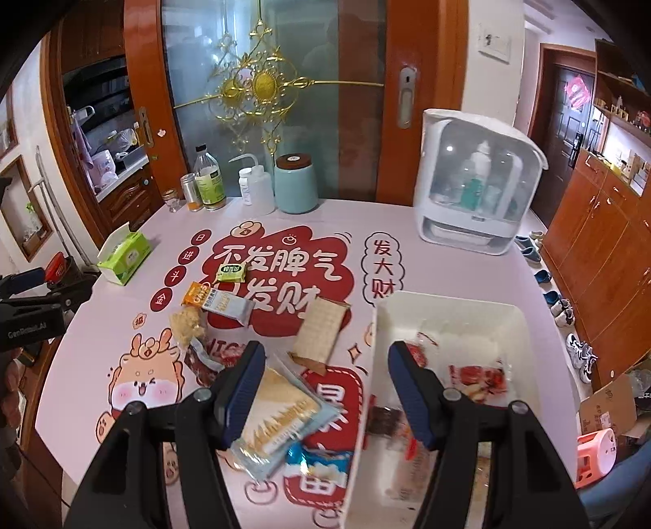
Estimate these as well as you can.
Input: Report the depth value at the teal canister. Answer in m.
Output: Approximately 0.539 m.
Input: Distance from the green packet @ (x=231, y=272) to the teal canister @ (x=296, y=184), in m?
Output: Approximately 0.249 m.
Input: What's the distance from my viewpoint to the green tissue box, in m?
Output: Approximately 0.437 m.
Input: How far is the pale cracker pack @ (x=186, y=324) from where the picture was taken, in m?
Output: Approximately 0.354 m.
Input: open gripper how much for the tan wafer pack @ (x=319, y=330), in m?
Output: Approximately 0.059 m.
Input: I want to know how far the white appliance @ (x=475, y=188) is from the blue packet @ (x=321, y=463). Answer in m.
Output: Approximately 0.539 m.
